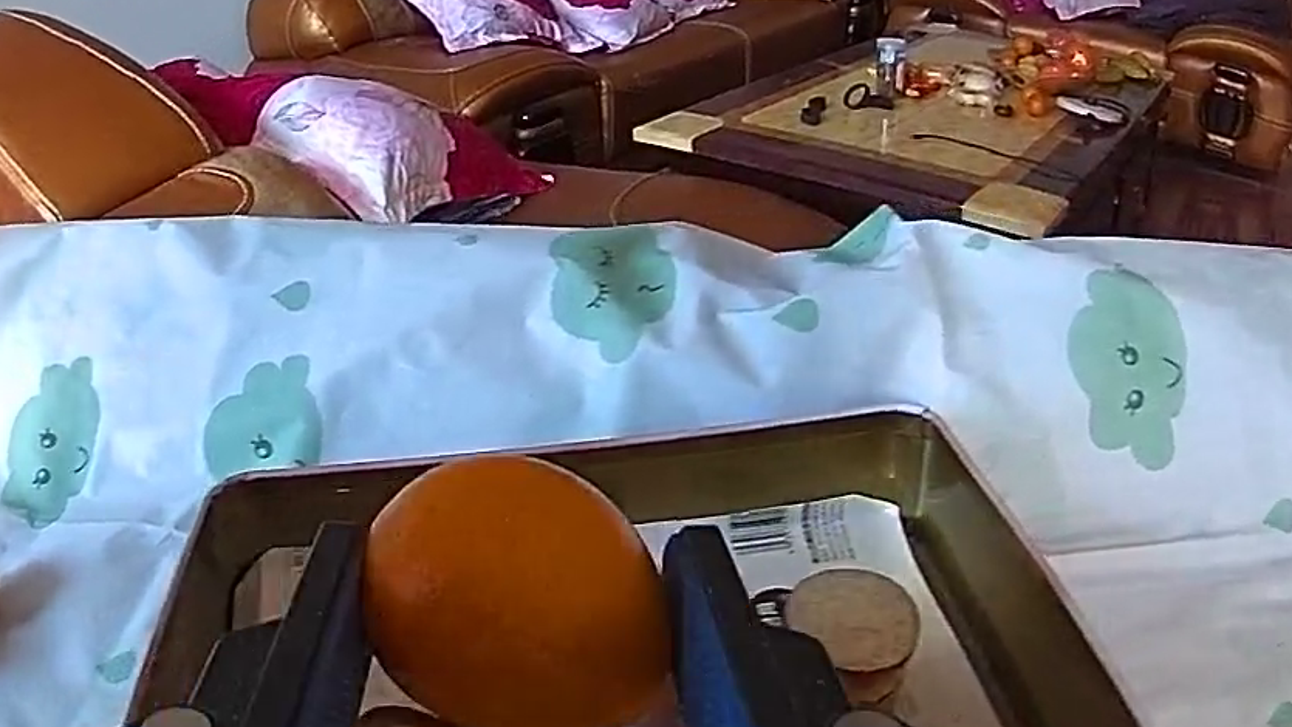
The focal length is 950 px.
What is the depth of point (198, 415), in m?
0.311
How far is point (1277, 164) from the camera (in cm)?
233.2
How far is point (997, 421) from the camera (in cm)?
26.1
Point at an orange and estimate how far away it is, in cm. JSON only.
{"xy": [514, 597], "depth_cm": 10.0}
